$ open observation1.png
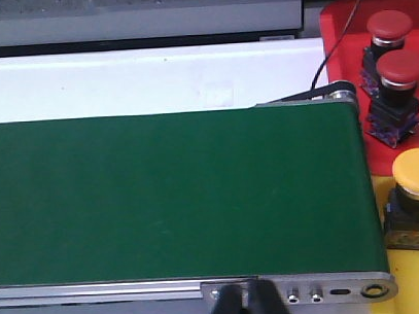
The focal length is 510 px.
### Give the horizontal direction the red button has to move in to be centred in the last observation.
left

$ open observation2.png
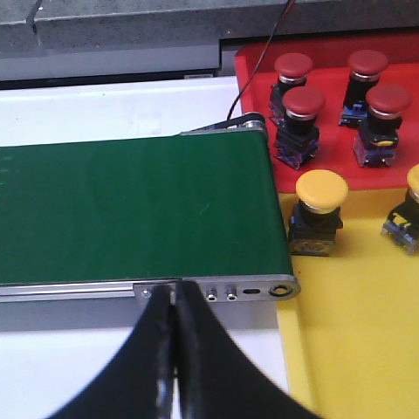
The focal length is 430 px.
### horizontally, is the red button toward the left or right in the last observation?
right

